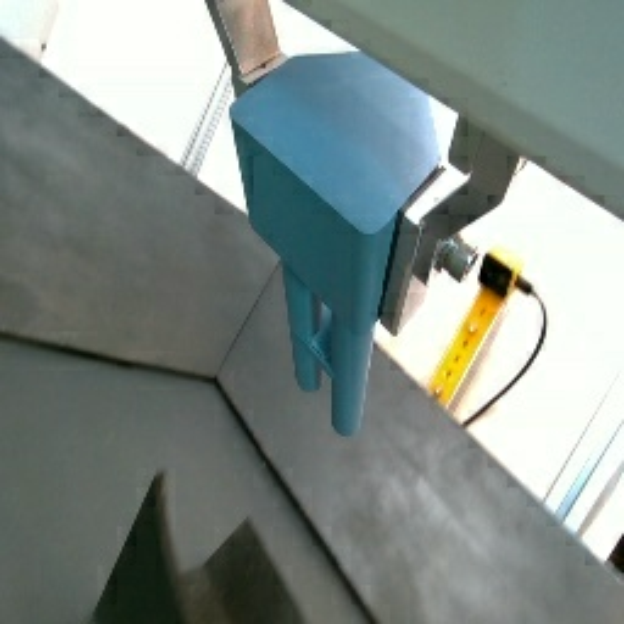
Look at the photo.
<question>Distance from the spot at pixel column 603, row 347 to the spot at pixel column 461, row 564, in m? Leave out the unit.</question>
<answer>0.299</answer>
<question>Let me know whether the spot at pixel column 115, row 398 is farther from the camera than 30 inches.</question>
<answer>No.</answer>
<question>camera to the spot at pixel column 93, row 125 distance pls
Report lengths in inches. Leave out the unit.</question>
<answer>16.2</answer>
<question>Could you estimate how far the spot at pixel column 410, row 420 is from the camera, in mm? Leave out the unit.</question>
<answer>467</answer>
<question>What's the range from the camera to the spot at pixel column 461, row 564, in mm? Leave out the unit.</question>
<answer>372</answer>
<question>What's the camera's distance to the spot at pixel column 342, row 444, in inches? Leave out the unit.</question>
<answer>17.7</answer>
